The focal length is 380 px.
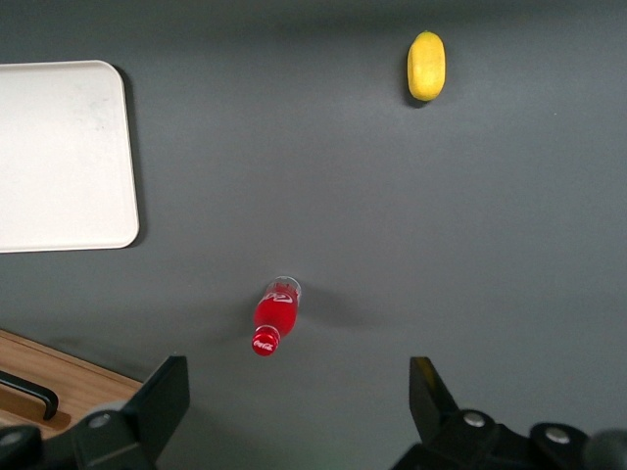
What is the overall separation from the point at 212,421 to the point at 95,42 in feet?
1.980

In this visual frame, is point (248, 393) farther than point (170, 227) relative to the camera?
Yes

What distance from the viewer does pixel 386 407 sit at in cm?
61.0

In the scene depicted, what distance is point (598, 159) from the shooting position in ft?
1.804

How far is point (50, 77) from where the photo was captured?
0.537 m

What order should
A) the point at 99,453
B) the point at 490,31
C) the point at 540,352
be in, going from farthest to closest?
the point at 540,352 > the point at 490,31 > the point at 99,453

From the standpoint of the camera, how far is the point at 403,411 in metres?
0.610

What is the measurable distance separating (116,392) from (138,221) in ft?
0.864

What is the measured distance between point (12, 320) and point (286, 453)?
491 mm

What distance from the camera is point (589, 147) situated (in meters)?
0.547

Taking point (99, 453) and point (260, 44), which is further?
point (260, 44)

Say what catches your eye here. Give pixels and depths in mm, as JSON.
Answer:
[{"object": "cabinet", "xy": [58, 377], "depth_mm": 553}]

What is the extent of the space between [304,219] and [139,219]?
249 mm

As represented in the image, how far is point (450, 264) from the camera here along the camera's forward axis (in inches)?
22.60

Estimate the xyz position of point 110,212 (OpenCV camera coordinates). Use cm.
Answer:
(-31.4, -3.4, 56.8)

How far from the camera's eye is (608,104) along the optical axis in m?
0.538

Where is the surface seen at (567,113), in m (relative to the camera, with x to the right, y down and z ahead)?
(0.361, -0.177, 0.540)

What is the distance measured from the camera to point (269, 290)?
52.4 cm
